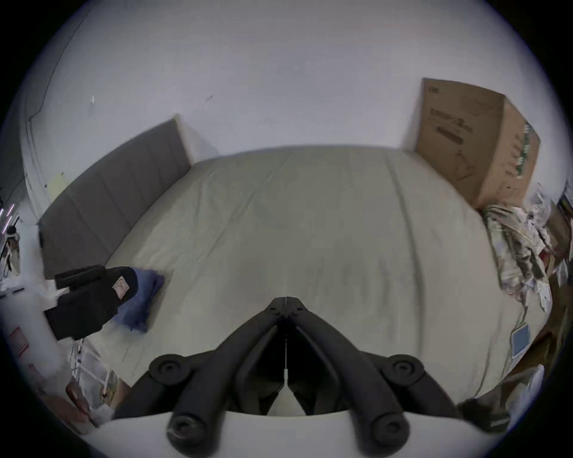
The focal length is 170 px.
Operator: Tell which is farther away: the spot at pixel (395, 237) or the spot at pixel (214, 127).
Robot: the spot at pixel (214, 127)
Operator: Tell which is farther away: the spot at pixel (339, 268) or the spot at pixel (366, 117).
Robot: the spot at pixel (366, 117)
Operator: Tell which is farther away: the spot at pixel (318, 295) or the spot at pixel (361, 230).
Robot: the spot at pixel (361, 230)
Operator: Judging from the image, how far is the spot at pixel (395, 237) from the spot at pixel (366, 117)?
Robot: around 780 mm
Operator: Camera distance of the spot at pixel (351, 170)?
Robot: around 629 mm
